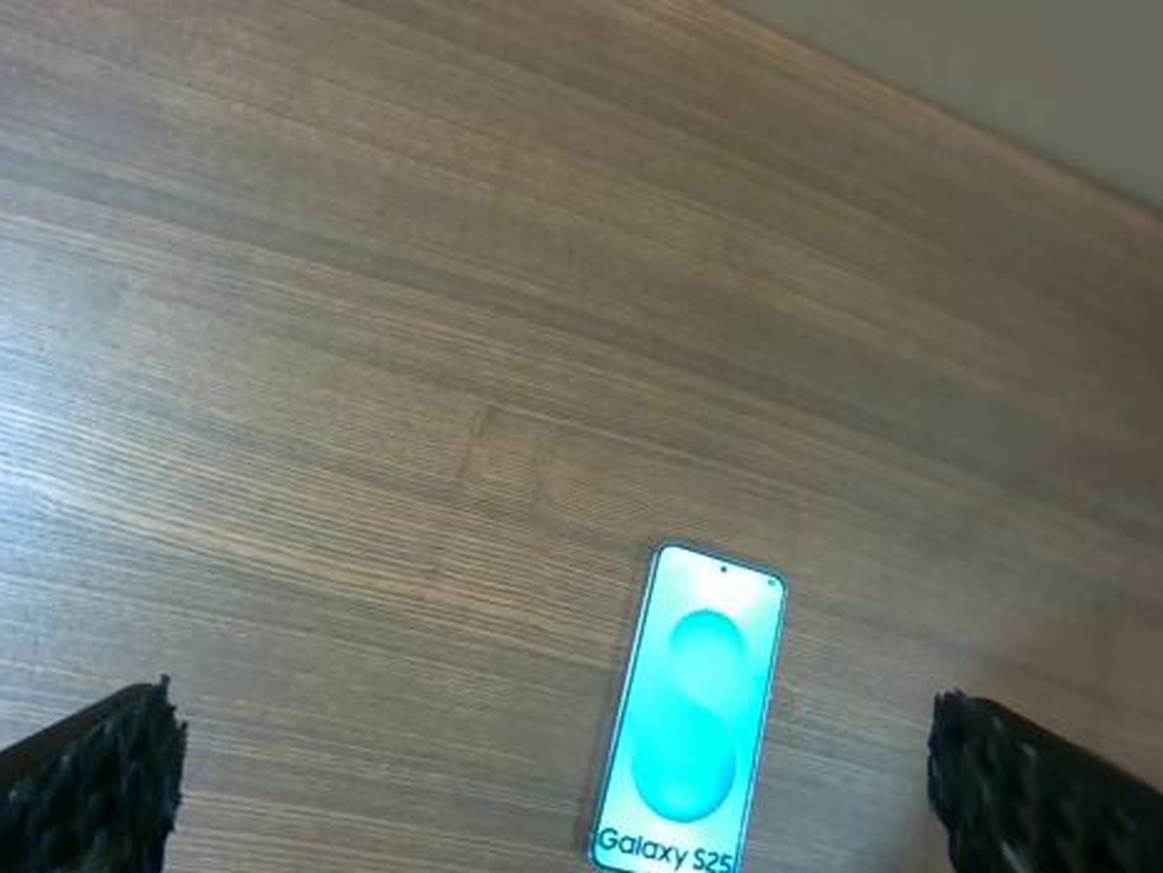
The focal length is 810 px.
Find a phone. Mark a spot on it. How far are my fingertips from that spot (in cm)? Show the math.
Where the fingertips would meet: pixel (563, 734), depth ≈ 9.5 cm
Phone: pixel (699, 680), depth ≈ 37.6 cm
Forward = object depth - fingertip depth = 37.6 - 9.5 = 28.1 cm
Right of the fingertips ≈ 6.1 cm
Down from the fingertips ≈ 7.4 cm
Total distance = √(forward² + right² + down²) = √(28.1² + 6.1² + 7.4²) = 29.7 cm
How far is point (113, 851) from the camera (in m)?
0.08
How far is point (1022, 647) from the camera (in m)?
0.44
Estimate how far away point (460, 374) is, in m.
0.38
